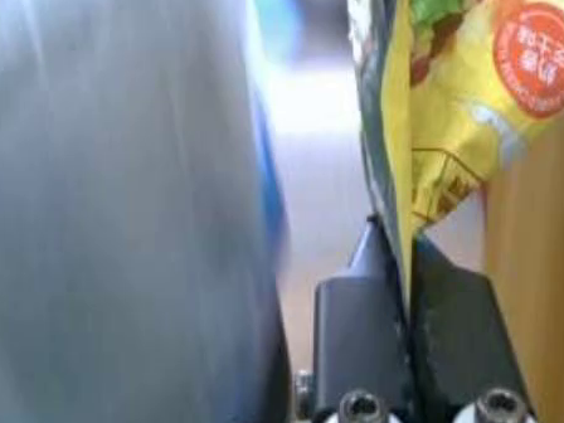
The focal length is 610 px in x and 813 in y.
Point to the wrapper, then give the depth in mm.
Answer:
[468,59], 137 mm

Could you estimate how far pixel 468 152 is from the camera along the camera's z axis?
5.31 inches

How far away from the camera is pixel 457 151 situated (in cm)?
13.6

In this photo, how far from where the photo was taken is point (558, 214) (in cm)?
62.3

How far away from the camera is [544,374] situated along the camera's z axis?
0.665 metres

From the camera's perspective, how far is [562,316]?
66.3 cm

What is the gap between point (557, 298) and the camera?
25.59 inches

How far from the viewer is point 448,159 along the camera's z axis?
0.136 metres
